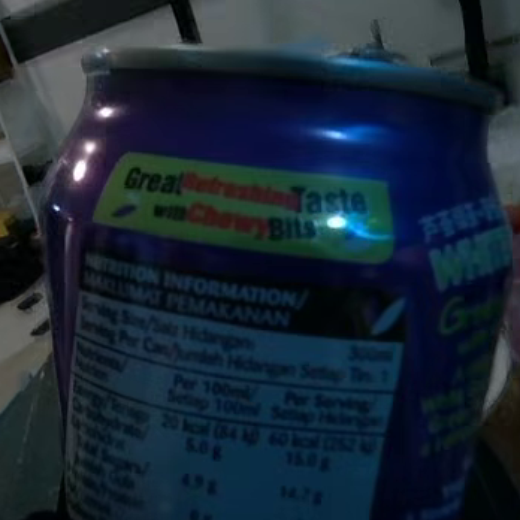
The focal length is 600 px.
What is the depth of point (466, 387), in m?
0.061
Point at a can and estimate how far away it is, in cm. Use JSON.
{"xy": [278, 235], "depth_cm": 5.4}
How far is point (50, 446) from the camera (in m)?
0.071
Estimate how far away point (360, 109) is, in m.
0.057
